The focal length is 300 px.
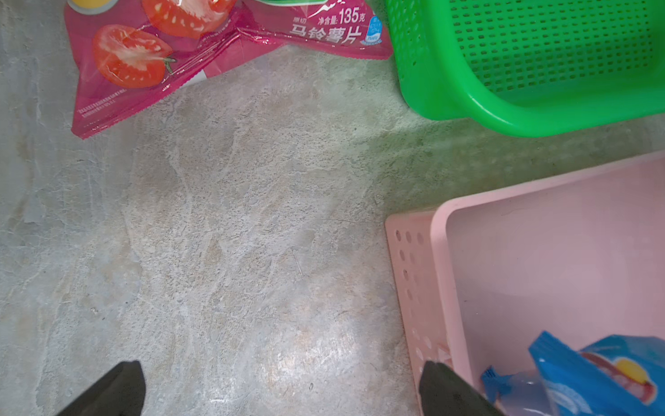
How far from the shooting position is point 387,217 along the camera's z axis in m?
0.268

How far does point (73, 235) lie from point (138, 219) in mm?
45

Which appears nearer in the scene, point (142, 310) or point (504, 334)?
point (142, 310)

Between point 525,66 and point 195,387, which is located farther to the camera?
point 525,66

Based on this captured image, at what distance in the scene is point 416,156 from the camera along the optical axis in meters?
0.279

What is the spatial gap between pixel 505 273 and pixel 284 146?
22.9 cm

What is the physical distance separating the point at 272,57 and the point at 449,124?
0.549 feet

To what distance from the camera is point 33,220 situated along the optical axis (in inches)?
7.16

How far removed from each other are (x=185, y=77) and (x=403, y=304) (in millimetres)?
226

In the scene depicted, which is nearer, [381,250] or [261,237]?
[261,237]

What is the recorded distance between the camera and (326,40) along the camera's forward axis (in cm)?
18.9

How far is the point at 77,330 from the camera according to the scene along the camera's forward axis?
7.51 inches

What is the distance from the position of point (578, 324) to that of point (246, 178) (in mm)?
339

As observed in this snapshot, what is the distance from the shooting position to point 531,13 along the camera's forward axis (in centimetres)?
31.9

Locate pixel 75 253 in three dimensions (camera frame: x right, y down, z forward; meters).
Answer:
(-0.185, 0.031, 0.191)

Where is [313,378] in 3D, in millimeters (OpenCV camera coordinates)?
(-17, 129, 247)

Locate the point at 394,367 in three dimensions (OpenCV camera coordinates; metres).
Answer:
(0.050, 0.126, 0.270)

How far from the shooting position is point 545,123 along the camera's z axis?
0.631 feet

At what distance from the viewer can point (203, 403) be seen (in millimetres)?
219

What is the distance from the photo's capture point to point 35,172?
7.18 inches

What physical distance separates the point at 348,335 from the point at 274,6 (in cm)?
22.9
